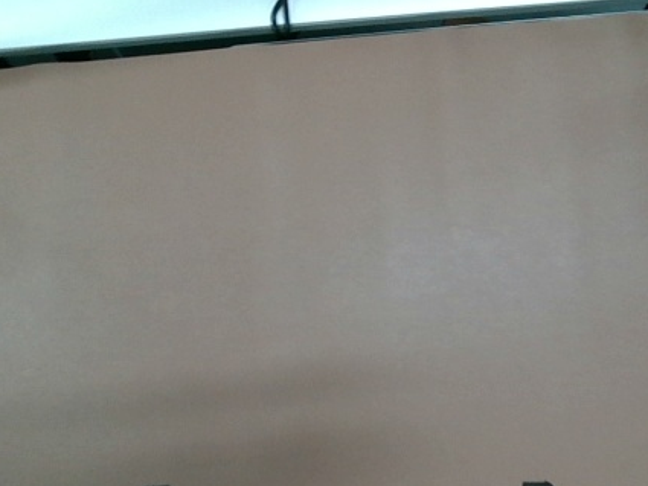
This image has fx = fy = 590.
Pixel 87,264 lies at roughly 63.8 centimeters from the camera.
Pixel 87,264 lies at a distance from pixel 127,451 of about 19.7 centimeters.
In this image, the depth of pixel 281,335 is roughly 61.0 centimeters.
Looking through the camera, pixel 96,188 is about 64.7 centimeters away.
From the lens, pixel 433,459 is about 58.0 centimeters away.
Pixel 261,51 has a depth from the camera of 65.0 centimeters.
